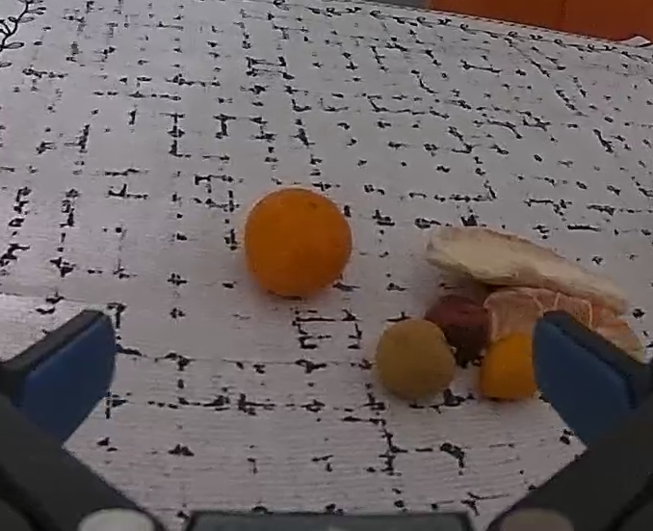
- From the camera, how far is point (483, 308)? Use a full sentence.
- The distance between the lens and point (483, 308) is 0.265 m.
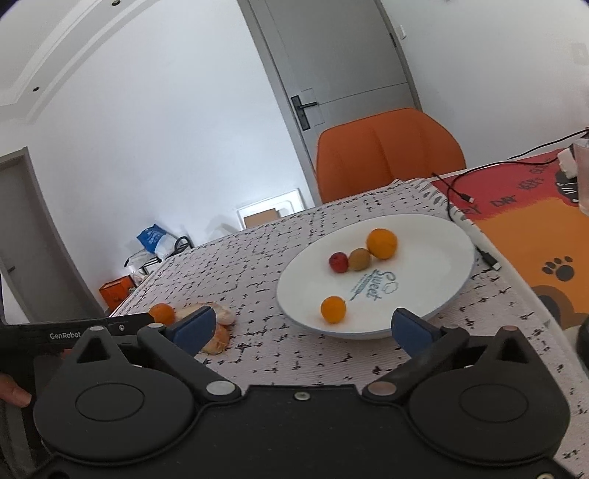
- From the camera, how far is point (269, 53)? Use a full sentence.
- The distance between the lens and point (269, 53) is 1.447 m.
